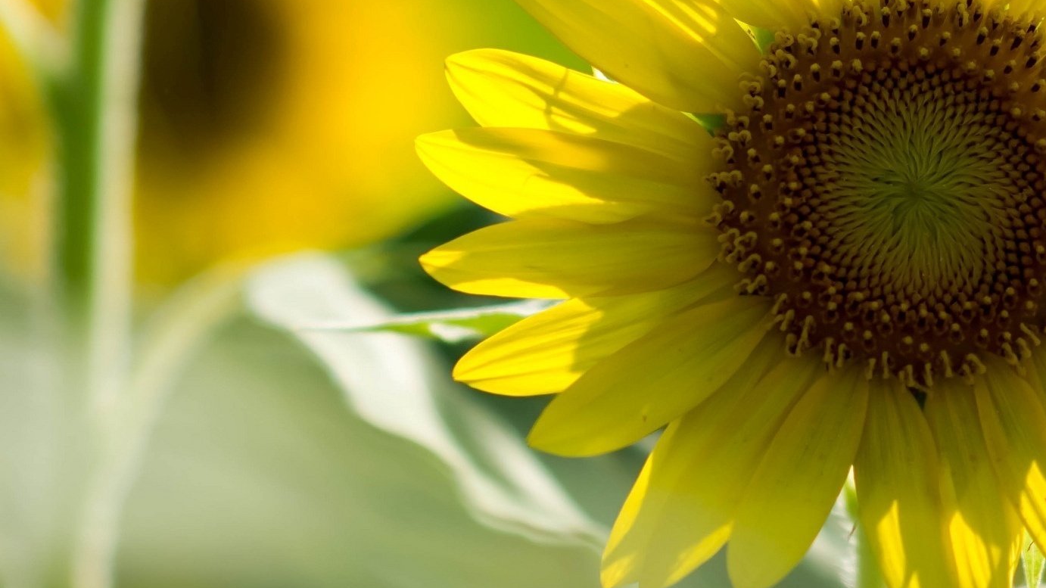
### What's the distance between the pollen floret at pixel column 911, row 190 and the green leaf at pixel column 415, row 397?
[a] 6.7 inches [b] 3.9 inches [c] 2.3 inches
[b]

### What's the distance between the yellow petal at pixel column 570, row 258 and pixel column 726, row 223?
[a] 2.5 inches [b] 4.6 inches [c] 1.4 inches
[c]

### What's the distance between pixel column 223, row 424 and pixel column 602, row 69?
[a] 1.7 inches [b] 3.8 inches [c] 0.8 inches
[b]

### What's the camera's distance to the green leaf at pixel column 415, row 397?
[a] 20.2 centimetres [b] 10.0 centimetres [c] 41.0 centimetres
[c]

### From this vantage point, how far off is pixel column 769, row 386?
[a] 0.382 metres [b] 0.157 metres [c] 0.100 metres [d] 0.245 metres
[a]

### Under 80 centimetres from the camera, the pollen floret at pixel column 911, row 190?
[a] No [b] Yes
[b]

